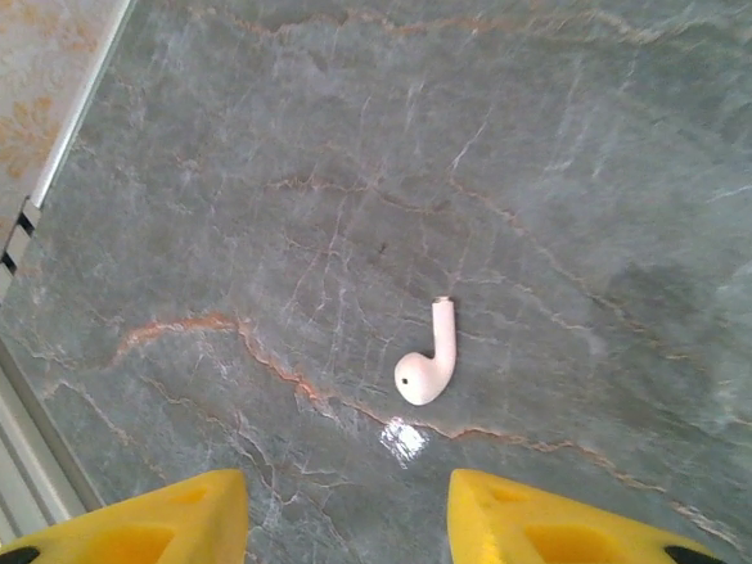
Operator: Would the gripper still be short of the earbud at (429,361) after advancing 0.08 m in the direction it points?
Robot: no
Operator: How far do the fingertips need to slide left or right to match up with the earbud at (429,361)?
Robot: right 2.5 cm
